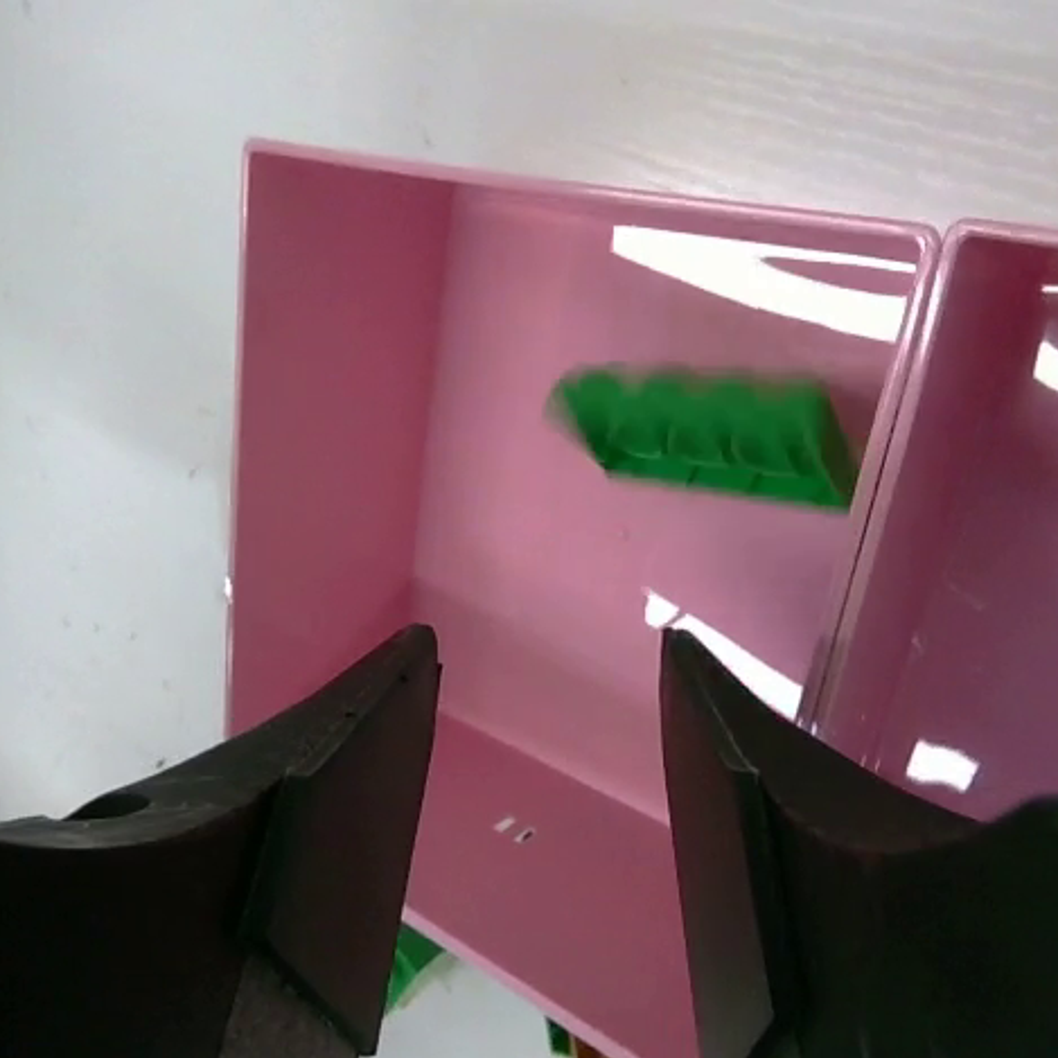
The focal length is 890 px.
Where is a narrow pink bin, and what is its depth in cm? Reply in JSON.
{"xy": [420, 303], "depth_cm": 25.3}
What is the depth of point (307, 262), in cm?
21.7
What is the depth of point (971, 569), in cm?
19.4
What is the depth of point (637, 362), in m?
0.228
